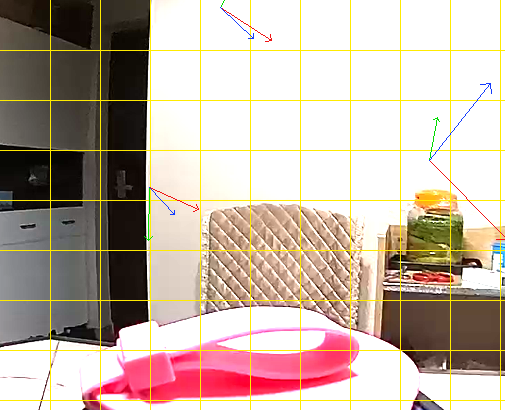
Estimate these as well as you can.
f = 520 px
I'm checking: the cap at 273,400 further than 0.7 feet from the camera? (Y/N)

N

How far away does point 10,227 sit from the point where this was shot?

8.2 feet

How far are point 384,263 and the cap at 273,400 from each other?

3.1 feet

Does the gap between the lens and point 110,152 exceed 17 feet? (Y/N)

N

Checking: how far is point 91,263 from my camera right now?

10.4 feet

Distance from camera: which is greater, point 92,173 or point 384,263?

point 92,173

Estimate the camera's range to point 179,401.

0.4 feet

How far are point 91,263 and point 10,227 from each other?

2.5 feet

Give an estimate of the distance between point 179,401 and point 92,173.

10.7 feet

